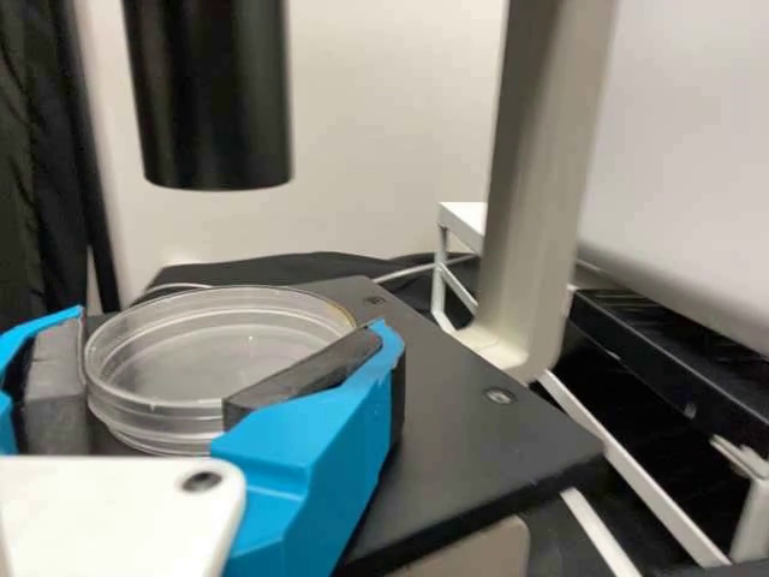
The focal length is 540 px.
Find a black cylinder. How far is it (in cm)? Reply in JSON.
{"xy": [210, 97], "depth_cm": 13.5}
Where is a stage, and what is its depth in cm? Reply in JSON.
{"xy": [482, 445], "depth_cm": 16.3}
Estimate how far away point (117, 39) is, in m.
0.735
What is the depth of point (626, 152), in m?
0.309
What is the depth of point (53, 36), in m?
0.695
